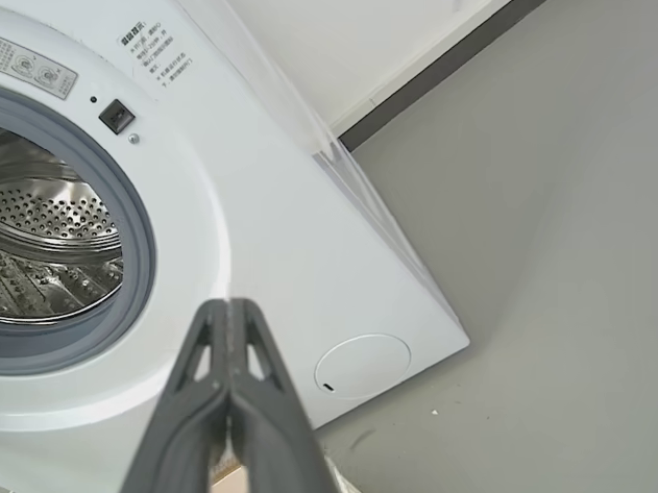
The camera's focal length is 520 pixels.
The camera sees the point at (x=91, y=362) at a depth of 55.0 cm.
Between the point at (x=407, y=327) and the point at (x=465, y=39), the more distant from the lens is the point at (x=465, y=39).
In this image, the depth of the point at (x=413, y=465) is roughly 62.1 cm.
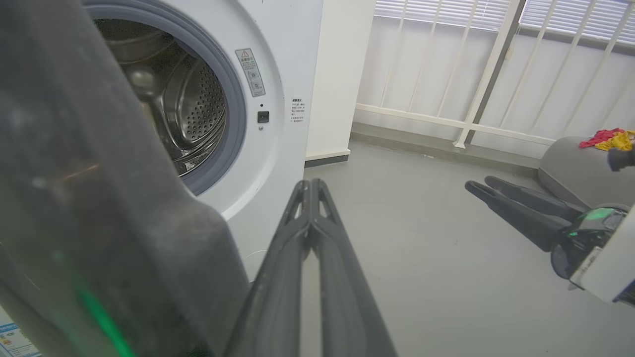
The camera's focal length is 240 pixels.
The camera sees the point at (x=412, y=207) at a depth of 111.2 cm.
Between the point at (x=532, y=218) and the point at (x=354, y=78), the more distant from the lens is the point at (x=354, y=78).
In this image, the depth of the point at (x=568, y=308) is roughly 71.2 cm.
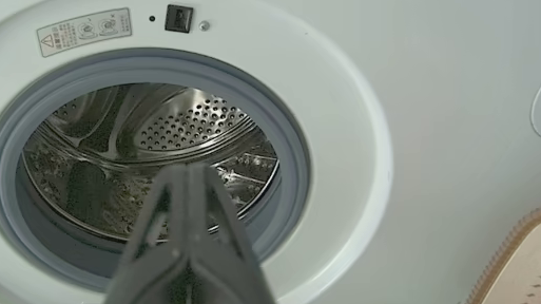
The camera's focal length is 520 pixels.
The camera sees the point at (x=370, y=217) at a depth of 60.6 cm.
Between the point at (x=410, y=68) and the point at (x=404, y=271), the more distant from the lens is the point at (x=404, y=271).
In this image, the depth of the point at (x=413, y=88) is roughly 50.2 cm.
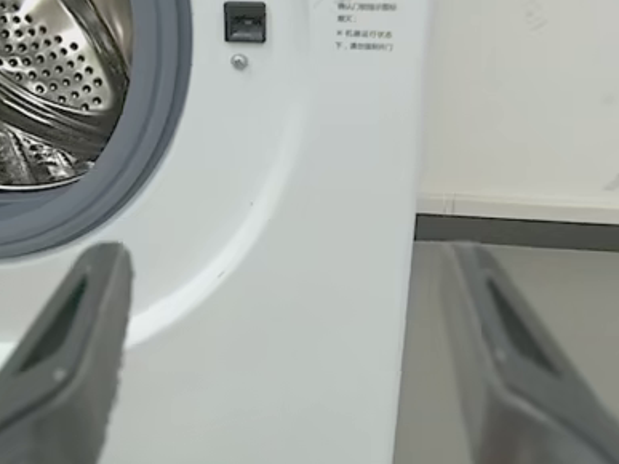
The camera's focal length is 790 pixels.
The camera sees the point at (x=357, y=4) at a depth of 39.7 cm.
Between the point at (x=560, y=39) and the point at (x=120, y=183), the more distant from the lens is the point at (x=560, y=39).
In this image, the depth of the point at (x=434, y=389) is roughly 89.1 cm.
